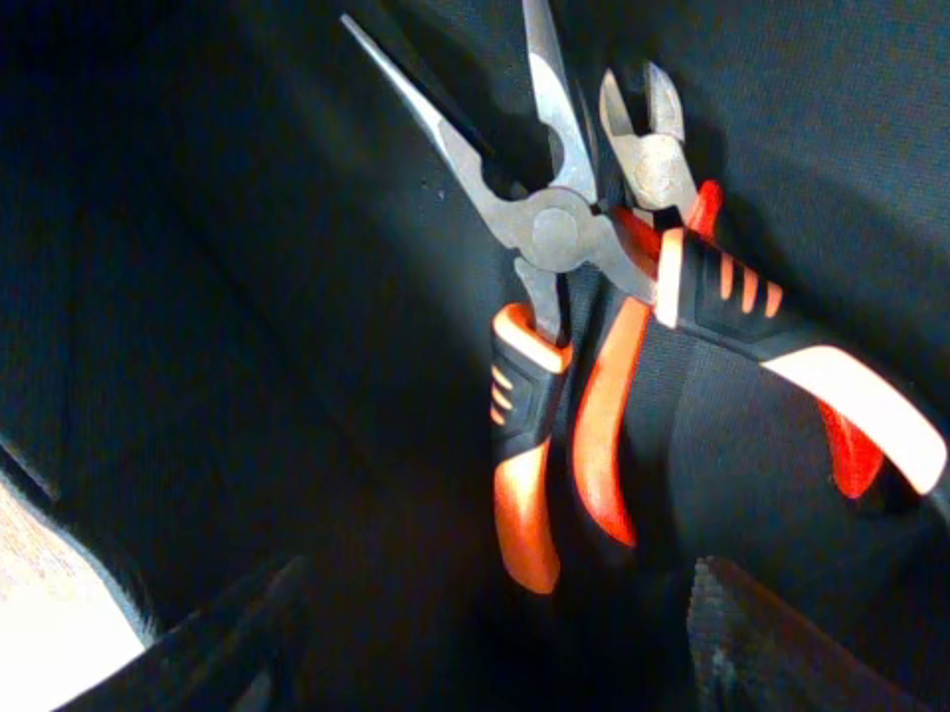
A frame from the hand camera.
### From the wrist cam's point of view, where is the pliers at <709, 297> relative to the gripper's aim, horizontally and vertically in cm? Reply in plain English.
3.6 centimeters to the right and 3.4 centimeters up, then it's aligned.

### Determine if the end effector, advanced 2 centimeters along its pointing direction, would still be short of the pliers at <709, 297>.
Yep

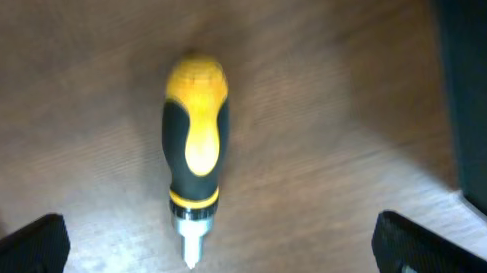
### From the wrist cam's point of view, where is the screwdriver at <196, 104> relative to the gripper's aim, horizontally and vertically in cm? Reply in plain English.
1.0 centimeters to the left and 1.8 centimeters up, then it's aligned.

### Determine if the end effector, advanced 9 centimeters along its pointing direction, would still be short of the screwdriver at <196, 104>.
Nope

